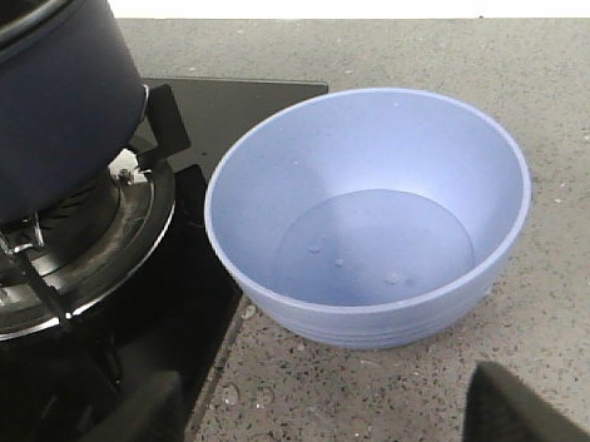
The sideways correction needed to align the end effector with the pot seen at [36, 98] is 12.5 centimetres to the left.
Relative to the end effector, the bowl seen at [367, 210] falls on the right.
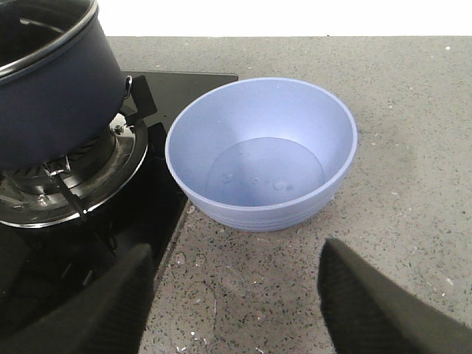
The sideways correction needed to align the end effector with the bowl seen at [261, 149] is 2.5 centimetres to the right.
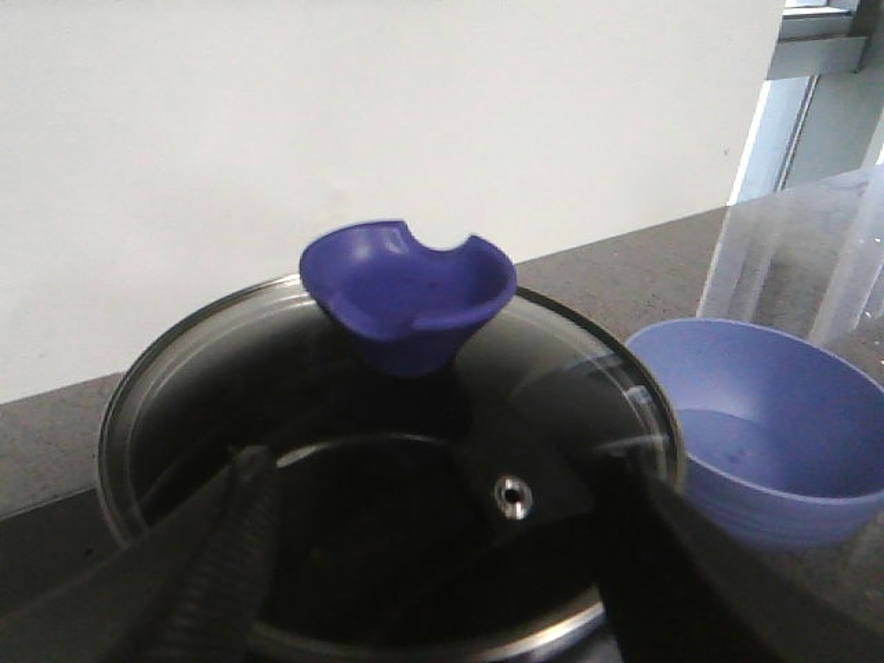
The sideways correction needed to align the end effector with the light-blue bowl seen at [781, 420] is 21.3 centimetres to the right.
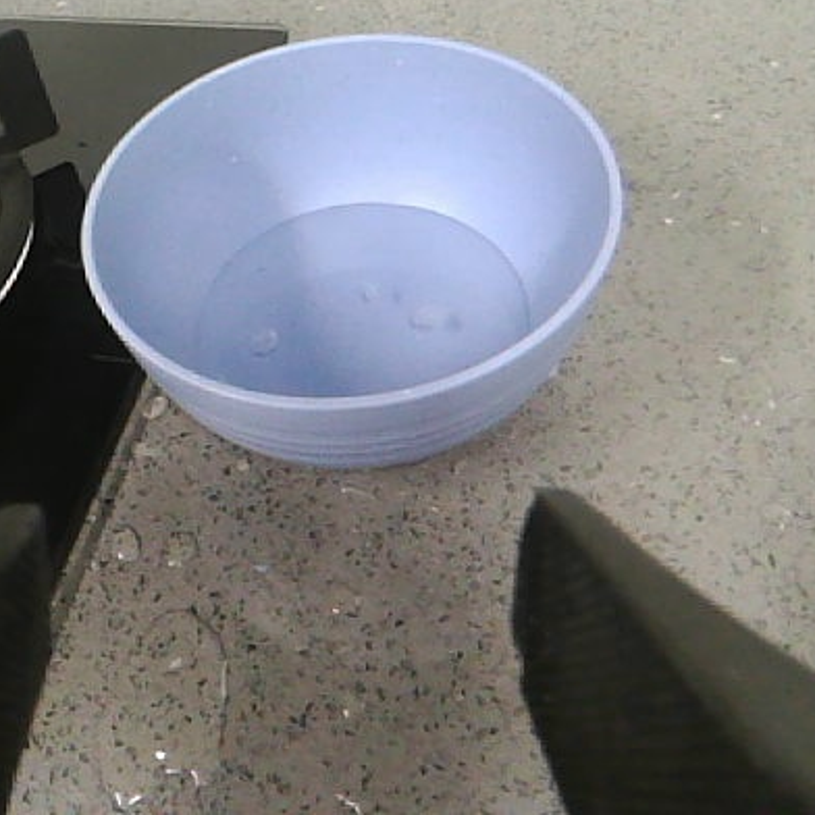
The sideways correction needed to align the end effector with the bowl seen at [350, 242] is 2.3 centimetres to the right.
